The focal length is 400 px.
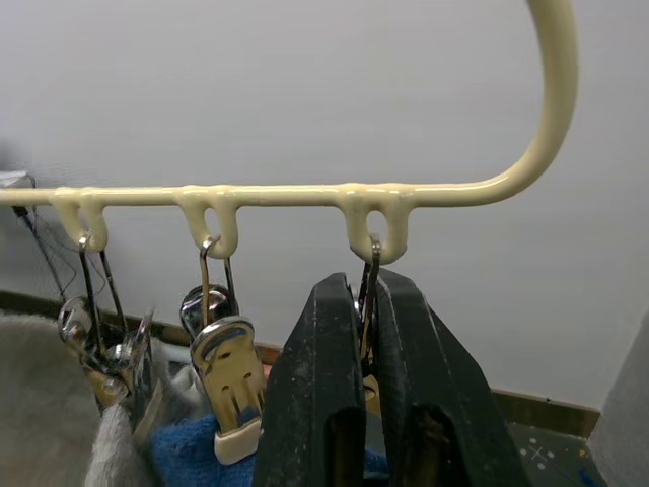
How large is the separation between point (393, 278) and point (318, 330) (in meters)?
0.02

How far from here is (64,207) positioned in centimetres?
12.2

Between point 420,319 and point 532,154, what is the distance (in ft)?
0.13

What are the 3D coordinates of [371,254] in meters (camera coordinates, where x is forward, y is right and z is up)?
(0.099, 0.012, -0.003)

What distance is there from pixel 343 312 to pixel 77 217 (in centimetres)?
9.8

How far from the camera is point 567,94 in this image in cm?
7.8

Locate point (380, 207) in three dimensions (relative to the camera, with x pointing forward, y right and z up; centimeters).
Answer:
(9.5, 1.3, 0.8)

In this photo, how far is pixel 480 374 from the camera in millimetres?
65

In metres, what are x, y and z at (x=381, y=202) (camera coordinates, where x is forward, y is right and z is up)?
(0.095, 0.014, 0.009)

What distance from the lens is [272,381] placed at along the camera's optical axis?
0.07 meters

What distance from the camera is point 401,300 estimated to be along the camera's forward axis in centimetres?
7.9

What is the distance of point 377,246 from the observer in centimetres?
10.0

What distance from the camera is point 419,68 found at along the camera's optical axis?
2.087 ft

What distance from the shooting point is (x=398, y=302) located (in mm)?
79

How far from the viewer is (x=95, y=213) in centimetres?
12.2

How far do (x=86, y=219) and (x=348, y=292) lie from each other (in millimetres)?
90
